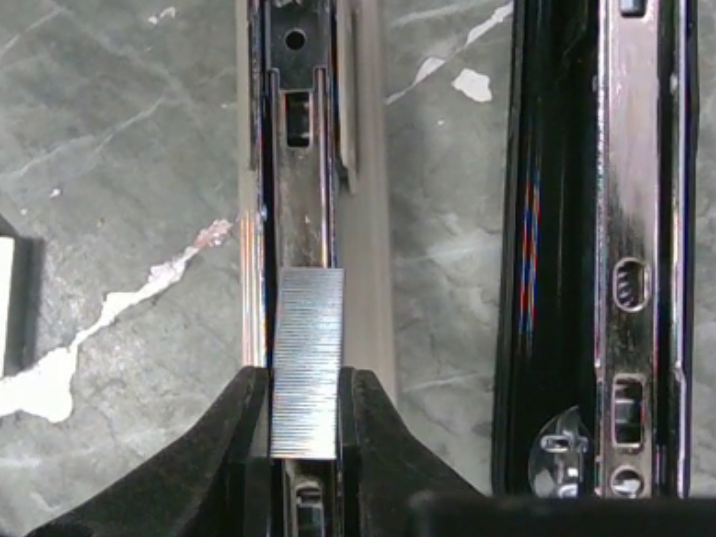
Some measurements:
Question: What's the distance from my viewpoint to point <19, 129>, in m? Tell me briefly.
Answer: Relative to the camera, point <19, 129> sits at a depth of 0.192 m.

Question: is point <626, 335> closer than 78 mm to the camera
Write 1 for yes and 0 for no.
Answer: 0

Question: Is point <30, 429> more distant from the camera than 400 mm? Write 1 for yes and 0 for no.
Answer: 0

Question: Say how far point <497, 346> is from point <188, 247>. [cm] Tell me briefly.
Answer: Point <188, 247> lies at a distance from point <497, 346> of about 7.5 cm.

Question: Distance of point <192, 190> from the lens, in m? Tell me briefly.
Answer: Looking through the camera, point <192, 190> is about 0.188 m away.

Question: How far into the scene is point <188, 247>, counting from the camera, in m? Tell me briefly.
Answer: Along the camera's viewing axis, point <188, 247> is 0.188 m out.

